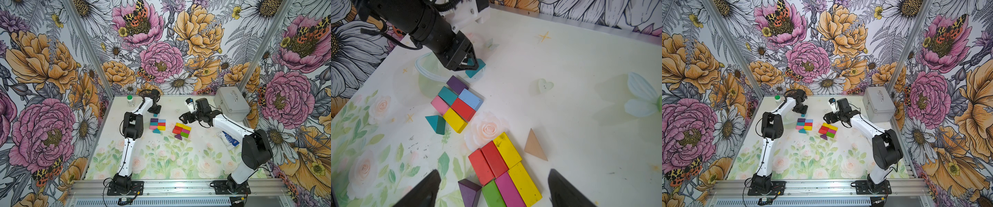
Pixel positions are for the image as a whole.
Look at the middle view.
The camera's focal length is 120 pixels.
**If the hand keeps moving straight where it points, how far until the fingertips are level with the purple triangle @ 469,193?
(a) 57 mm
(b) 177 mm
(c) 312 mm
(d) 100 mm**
(a)

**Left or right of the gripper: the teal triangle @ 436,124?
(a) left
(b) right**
(a)

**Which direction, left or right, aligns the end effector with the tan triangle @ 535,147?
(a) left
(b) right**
(b)

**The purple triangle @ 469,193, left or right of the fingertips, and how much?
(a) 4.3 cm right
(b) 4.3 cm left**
(b)

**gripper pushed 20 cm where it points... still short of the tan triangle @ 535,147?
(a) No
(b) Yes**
(a)

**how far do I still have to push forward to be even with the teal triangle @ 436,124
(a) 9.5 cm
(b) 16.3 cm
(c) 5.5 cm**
(b)

